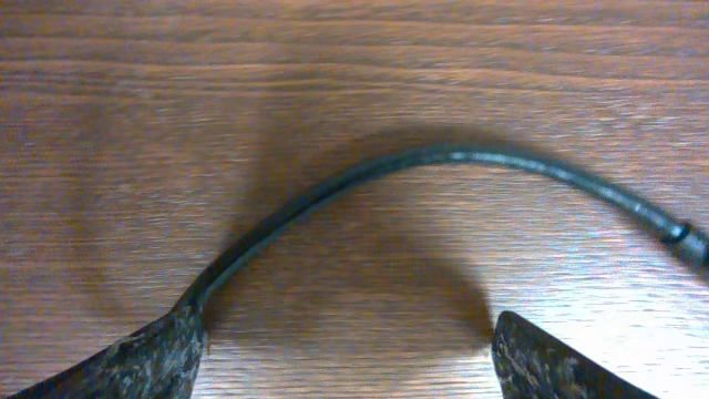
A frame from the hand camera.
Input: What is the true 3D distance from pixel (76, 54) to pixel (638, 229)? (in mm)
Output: 162 millimeters or so.
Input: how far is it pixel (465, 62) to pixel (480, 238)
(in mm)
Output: Approximately 48 millimeters.
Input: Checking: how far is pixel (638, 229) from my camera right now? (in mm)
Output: That's 99 millimeters.
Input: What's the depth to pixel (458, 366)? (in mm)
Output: Its depth is about 101 millimeters.
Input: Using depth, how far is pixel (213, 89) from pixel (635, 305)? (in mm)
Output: Estimated: 131 millimeters.
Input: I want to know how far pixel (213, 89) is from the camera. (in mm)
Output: Its depth is about 97 millimeters.
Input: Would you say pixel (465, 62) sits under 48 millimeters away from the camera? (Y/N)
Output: N
